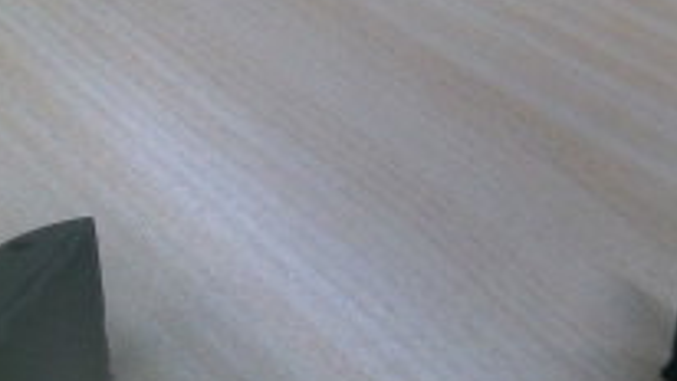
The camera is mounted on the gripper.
Q: How far away from the viewer does point (415, 359) sit (centimeters)?
A: 10 centimeters
Q: How far away from the viewer does point (152, 320) sit (centimeters)?
A: 11 centimeters
Q: How far away from the viewer does point (662, 179) sit (centimeters)?
A: 12 centimeters
Q: How far away from the viewer does point (442, 326) sit (centimeters)?
A: 11 centimeters
Q: How far away from the viewer does point (90, 188) sit (centimeters)?
A: 12 centimeters
Q: How far away from the viewer does point (566, 247) sit (centimeters)?
A: 11 centimeters
